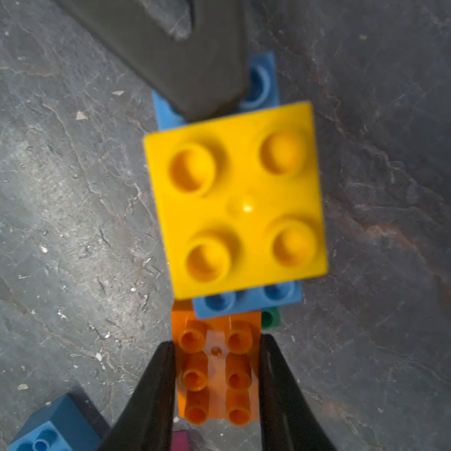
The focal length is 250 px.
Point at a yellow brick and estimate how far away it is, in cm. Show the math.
Position in the image: (234, 171)
Endpoints: (158, 216), (319, 187)
Apparent span = sqrt((319 - 158)^2 + (216 - 187)^2) = 164 px
Actual span ≈ 3.1 cm
Depth = focal length * actual span / apparent span = 250 * 3.1 / 164 = 4.7 cm
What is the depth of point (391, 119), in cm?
14.0
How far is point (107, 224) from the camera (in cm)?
14.9
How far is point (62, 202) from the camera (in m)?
0.147
